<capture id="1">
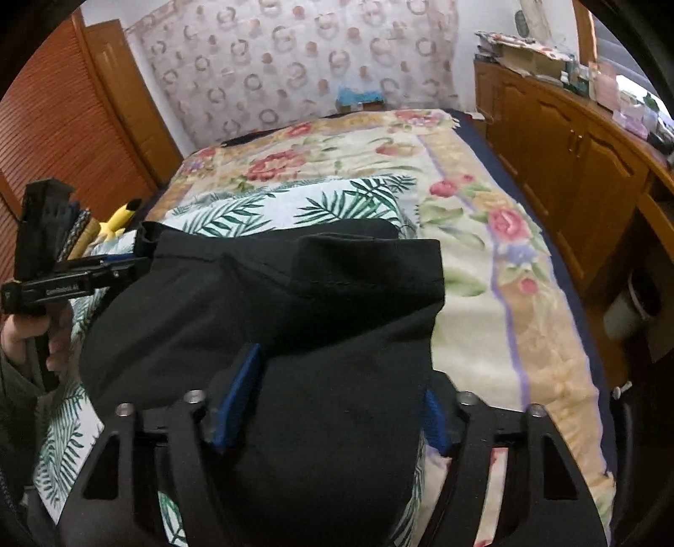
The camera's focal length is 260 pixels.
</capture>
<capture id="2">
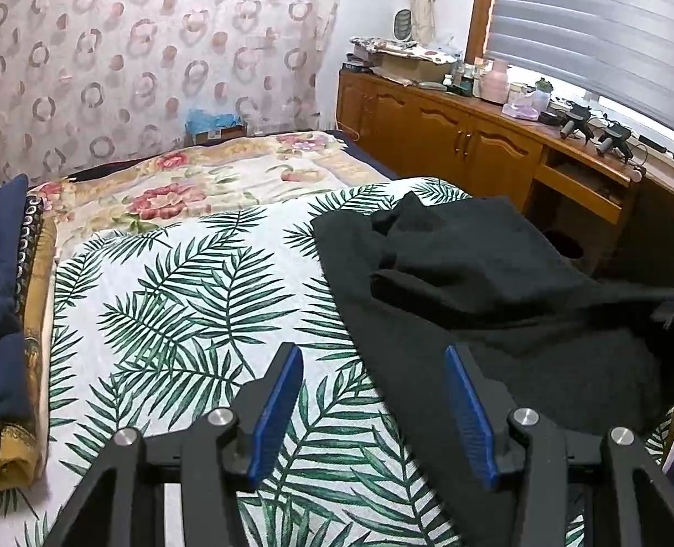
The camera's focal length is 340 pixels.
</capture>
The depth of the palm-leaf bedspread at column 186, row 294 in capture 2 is 28.1 cm.
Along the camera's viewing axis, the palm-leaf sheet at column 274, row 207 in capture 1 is 23.1 cm out.
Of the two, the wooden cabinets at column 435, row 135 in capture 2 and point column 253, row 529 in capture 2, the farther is the wooden cabinets at column 435, row 135 in capture 2.
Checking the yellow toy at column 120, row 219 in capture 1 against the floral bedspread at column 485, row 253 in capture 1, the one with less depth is the floral bedspread.
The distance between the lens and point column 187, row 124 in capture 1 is 166.5 cm.
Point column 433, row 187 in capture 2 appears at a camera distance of 47.7 cm.
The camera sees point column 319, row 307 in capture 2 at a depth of 28.0 cm.
